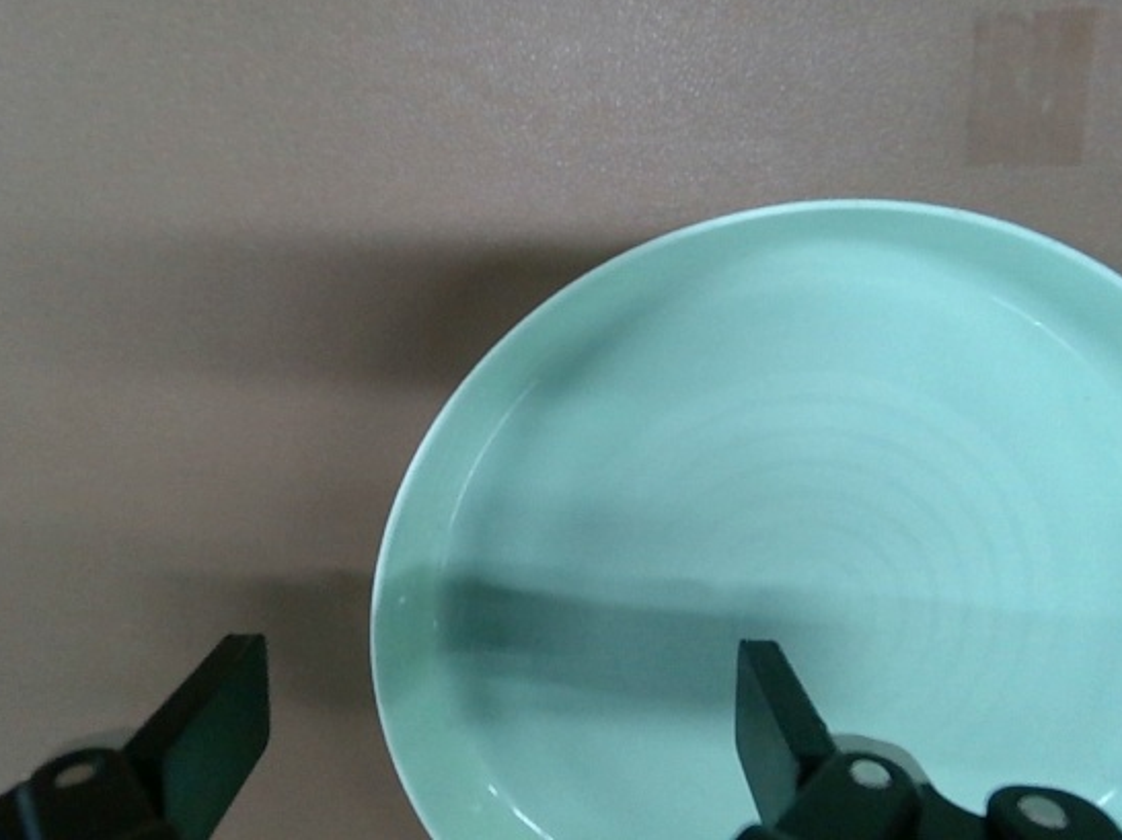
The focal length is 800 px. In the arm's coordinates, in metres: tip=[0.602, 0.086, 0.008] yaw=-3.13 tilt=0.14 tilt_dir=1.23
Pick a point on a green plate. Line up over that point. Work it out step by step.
Green plate: at (816, 514)
Where the gripper would land: (512, 619)
Error right in the image ≈ 0.066 m
Error up in the image ≈ 0.026 m
Image right, in the arm's axes = (cos(yaw), sin(yaw)) = (cos(-3.13), sin(-3.13)) = (-1.000, -0.012)
Image up, in the arm's axes = (-sin(yaw), cos(yaw)) = (0.012, -1.000)
Move = error right × image right + error up × image up = 0.066 × (-1.000, -0.012) + 0.026 × (0.012, -1.000) = (-0.066, -0.027) m
New position = tip + move = (0.602, 0.086) + (-0.066, -0.027) = (0.536, 0.059) m
Length of the move = √((-0.066)² + (-0.027)²) = 0.071 m
Lined up before moving (within 0.02 m)? 0.071 ≥ 0.02, so no
